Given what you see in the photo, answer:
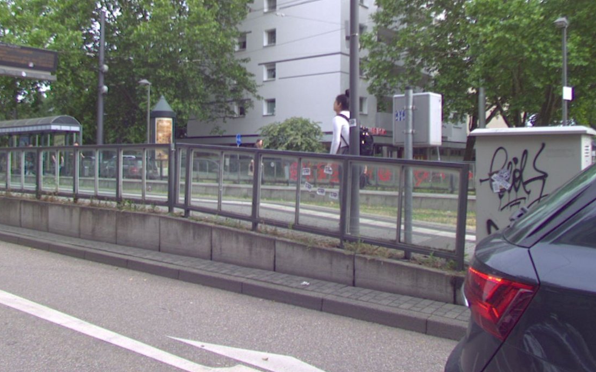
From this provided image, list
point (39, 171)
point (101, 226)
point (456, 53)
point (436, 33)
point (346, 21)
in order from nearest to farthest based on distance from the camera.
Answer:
point (346, 21)
point (101, 226)
point (39, 171)
point (436, 33)
point (456, 53)

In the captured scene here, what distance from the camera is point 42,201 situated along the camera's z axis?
361 inches

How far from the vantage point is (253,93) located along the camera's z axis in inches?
1600

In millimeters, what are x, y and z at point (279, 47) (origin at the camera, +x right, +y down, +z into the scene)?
(-1480, -10687, 42390)

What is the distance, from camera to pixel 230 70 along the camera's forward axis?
4325 centimetres

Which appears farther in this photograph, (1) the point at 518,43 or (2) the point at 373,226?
(1) the point at 518,43

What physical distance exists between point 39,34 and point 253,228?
3302cm

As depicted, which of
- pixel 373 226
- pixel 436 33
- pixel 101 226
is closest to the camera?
pixel 373 226

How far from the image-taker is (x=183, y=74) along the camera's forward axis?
1420 inches

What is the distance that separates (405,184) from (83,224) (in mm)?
5332

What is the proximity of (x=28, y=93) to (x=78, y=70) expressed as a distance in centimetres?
424

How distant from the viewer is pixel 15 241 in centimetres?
861

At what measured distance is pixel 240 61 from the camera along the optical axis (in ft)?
137

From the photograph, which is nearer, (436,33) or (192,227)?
(192,227)

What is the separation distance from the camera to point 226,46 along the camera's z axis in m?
36.6

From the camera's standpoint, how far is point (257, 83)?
144 ft

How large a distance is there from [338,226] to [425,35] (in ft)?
96.1

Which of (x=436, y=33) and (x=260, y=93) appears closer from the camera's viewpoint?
(x=436, y=33)

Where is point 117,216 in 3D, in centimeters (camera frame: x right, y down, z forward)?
(-263, 43, 767)

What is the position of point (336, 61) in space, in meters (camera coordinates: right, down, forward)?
(2.75, -8.89, 39.42)

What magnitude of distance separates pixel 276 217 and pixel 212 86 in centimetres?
4120

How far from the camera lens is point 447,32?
33936 mm

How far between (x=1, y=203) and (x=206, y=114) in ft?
96.9
